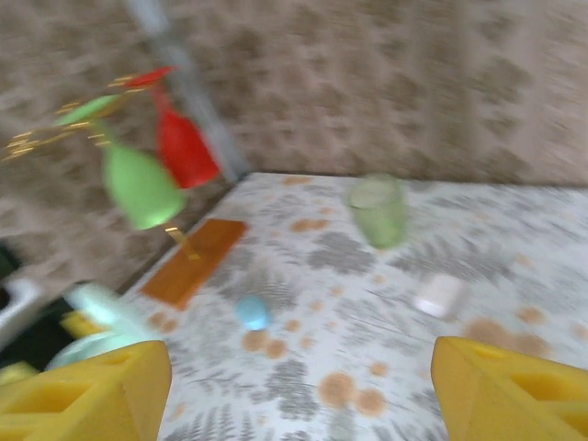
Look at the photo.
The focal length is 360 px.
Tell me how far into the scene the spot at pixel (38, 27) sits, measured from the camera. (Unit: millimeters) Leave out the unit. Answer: 630
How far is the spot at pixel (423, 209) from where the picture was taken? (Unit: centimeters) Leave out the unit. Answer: 58.4
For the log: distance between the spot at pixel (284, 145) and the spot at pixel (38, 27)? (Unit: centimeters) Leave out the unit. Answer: 50.5
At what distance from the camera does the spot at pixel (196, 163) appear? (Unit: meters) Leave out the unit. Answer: 0.558
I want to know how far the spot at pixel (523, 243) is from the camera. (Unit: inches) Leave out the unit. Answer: 18.2
